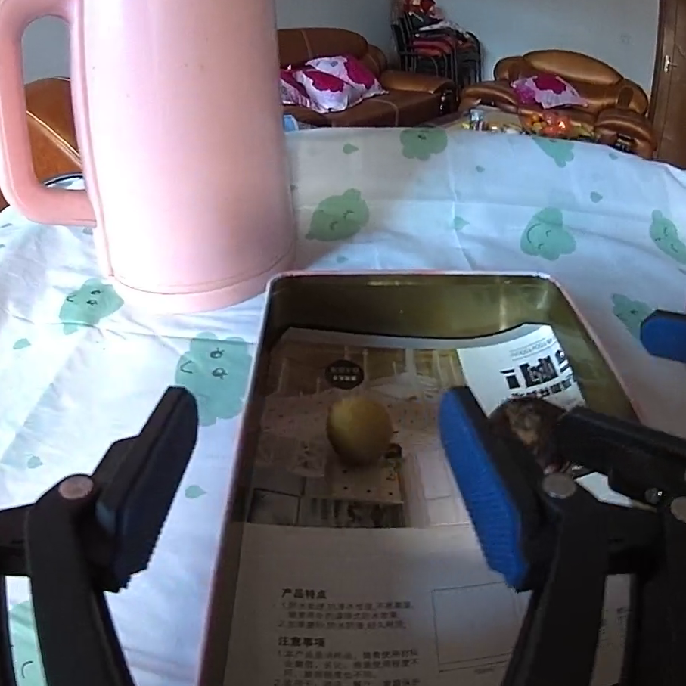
**Please work out how wide the yellow fruit is. Give it in centimetres. Number only.**
2.6

**nearer the camera? the yellow fruit or the tin**
yellow fruit

**I need the actual distance from the tin at (406,293) to the yellow fruit at (358,429), not the on-screen one. Give it in centimetres. Number only.**
8.6

